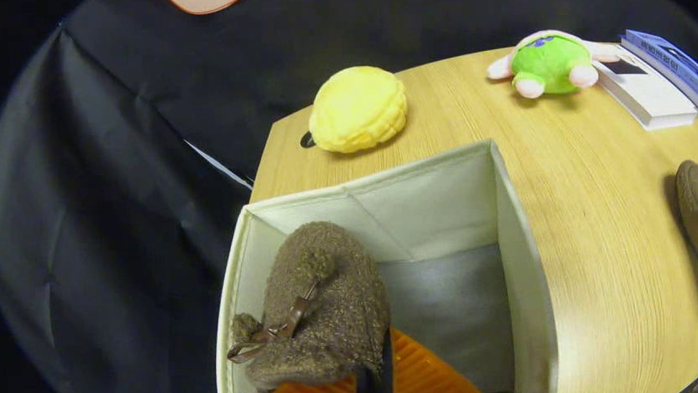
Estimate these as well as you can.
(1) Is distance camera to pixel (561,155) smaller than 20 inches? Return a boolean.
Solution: true
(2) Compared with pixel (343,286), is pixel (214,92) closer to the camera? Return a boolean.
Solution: false
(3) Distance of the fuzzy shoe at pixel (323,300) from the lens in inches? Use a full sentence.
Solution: Looking through the camera, the fuzzy shoe at pixel (323,300) is about 4.8 inches away.
